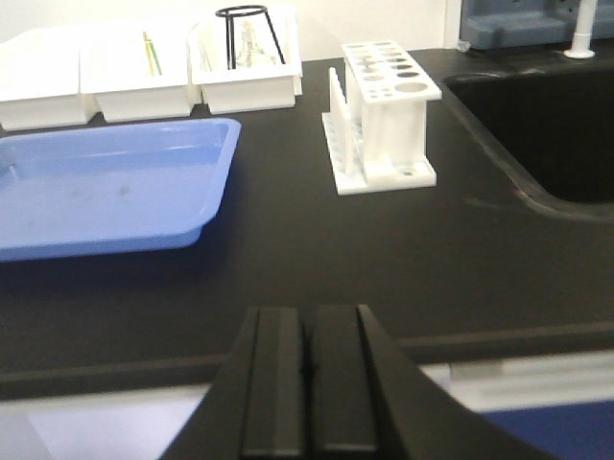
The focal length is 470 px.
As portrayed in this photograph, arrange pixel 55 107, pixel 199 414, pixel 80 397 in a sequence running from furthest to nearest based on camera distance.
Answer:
pixel 55 107
pixel 80 397
pixel 199 414

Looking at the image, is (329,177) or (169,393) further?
(329,177)

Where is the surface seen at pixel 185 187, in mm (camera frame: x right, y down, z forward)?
(-133, -35, 521)

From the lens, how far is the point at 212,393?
85mm

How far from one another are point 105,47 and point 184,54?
159 mm

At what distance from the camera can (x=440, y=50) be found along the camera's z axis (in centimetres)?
92.9

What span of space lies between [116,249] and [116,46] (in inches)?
19.13

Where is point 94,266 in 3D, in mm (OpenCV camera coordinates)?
(-184, 42, 413)

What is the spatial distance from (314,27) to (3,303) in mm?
745

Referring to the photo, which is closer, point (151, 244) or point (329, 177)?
point (151, 244)

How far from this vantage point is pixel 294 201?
477 millimetres

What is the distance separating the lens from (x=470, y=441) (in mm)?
69

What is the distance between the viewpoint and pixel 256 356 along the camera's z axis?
97 mm

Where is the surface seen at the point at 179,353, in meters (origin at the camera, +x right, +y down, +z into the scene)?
(-0.086, 0.092, 0.324)

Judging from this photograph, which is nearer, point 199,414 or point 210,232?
point 199,414

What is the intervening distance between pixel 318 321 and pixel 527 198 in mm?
394

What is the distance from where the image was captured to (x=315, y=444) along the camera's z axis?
0.077 meters

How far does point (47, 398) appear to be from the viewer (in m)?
0.330

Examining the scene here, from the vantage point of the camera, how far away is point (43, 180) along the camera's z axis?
56.9 centimetres

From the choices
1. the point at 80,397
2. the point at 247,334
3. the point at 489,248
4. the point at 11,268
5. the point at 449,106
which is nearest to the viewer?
the point at 247,334

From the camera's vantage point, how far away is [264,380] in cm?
8.9

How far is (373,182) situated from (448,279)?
148mm

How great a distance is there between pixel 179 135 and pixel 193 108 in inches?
6.12
